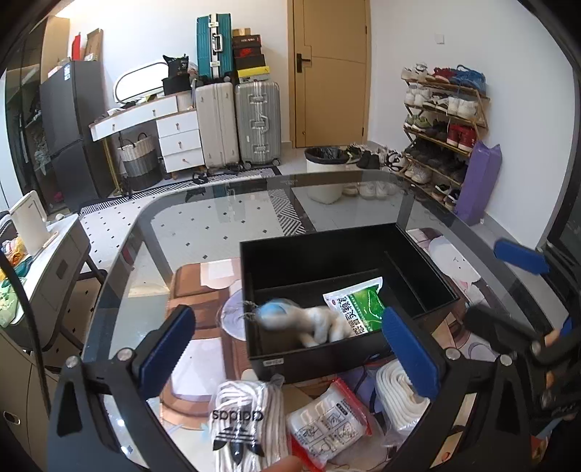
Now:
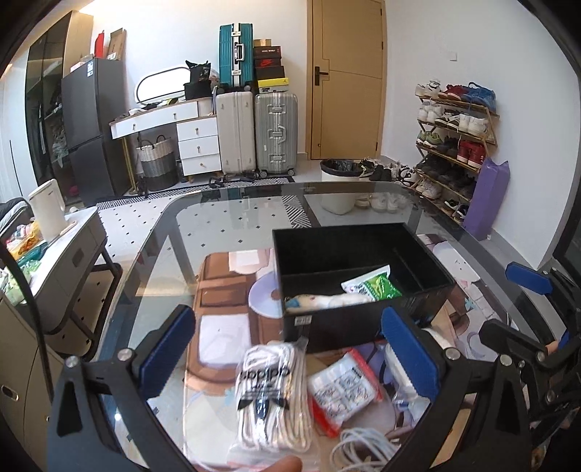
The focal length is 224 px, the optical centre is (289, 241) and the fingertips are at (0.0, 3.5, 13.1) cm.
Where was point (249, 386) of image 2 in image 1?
[222, 427]
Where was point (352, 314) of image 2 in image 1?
[331, 351]
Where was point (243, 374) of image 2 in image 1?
[215, 414]
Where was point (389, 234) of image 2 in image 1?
[380, 237]
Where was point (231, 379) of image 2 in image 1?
[206, 414]
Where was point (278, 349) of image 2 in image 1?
[250, 389]
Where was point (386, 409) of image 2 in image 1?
[377, 447]
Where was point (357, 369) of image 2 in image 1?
[343, 404]
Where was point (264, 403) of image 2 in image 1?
[239, 447]
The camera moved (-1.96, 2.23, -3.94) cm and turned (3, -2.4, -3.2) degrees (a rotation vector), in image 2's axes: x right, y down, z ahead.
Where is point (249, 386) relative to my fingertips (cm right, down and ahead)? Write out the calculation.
Same point in image 1: (222, 427)
Lens distortion: too large to triangulate
Estimated depth ≈ 14.9 cm
Right of the camera ≈ -3.2 cm
Down from the camera ≈ 11.5 cm
From the fingertips = (right, down, depth) − fingertips = (-3.2, 11.5, 14.9) − (0.0, 3.5, 13.1) = (-3.2, 8.0, 1.8) cm
Is that point where the fingertips would close? no
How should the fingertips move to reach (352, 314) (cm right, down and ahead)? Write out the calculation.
Same point in image 1: (331, 351)
Lens distortion: too large to triangulate
Estimated depth ≈ 16.8 cm
Right of the camera ≈ 5.1 cm
Down from the camera ≈ 5.9 cm
From the fingertips = (right, down, depth) − fingertips = (5.1, 5.9, 16.8) − (0.0, 3.5, 13.1) = (5.1, 2.4, 3.7) cm
Is that point where the fingertips would close? no
